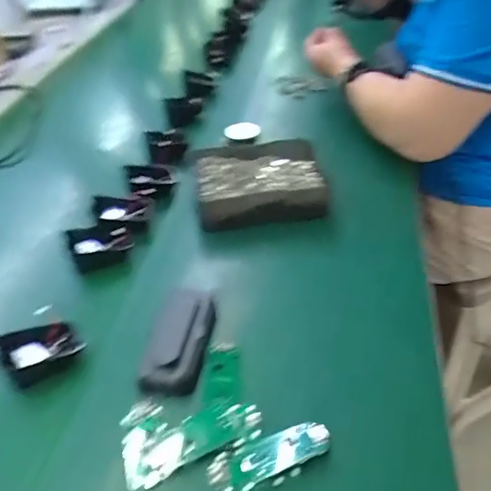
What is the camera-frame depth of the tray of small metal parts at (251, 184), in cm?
57.7
